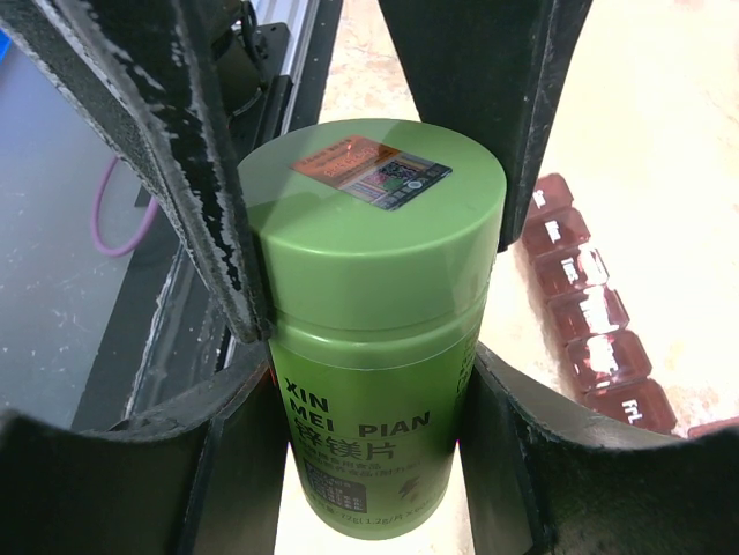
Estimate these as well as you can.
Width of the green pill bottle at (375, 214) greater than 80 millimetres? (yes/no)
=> no
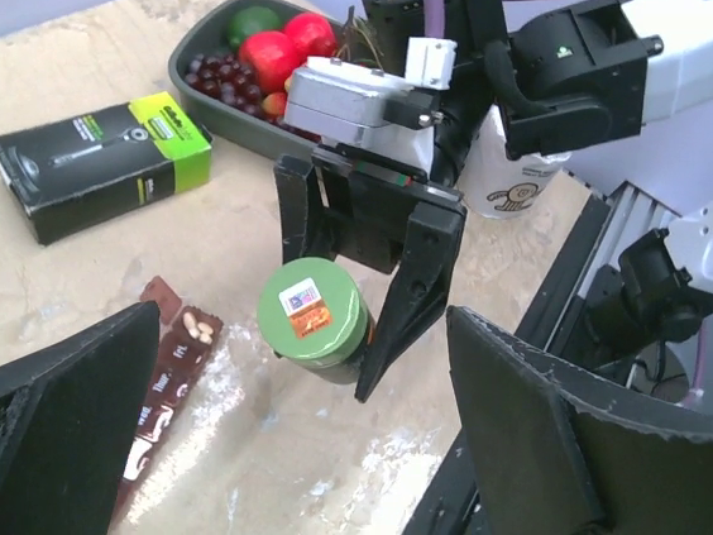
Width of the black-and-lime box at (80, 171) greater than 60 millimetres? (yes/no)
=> yes
